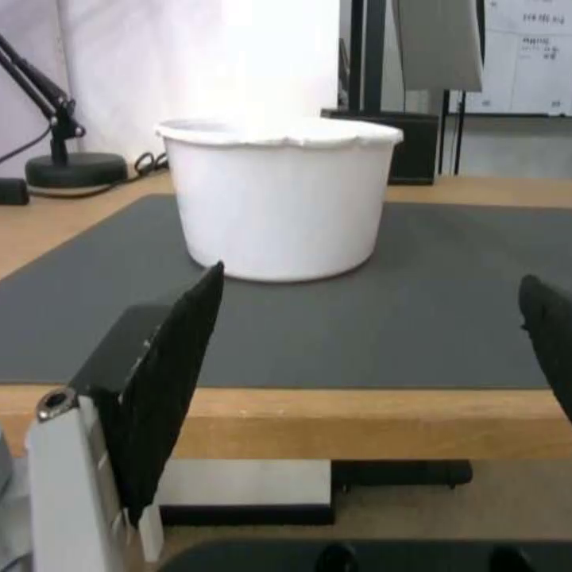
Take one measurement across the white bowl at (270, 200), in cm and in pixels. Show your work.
Physical size: about 18.4 cm
Edge pixels: (177, 201), (384, 199)
Size in pixels = sqrt((384 - 177)^2 + (201 - 199)^2) = 207 px
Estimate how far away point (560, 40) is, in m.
2.652
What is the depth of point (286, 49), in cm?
77.5
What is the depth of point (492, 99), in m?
2.738
